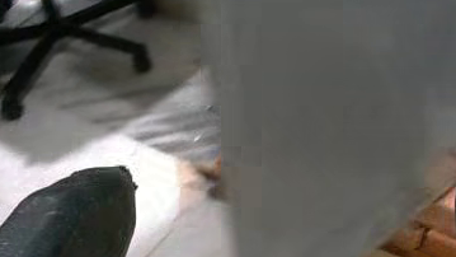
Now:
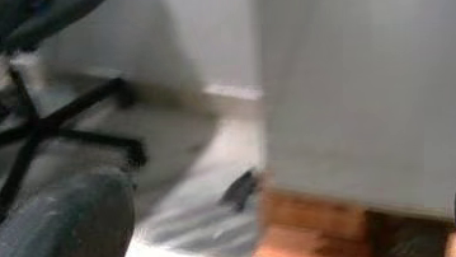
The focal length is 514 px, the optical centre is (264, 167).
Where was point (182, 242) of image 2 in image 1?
[164, 141]
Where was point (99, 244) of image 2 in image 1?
on the gripper
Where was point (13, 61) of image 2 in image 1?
out of view
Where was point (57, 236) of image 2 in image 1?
on the gripper
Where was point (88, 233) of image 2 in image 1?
on the gripper
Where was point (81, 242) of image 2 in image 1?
on the gripper
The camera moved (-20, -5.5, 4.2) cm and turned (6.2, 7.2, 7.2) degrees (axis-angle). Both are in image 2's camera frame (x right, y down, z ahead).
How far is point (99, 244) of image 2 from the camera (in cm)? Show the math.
In image 1: it moves with the camera, so can't triangulate
Depth by eye ≈ 8.2 cm
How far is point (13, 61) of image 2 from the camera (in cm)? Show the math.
In image 1: out of view, so can't triangulate
Depth by eye ≈ 120.1 cm
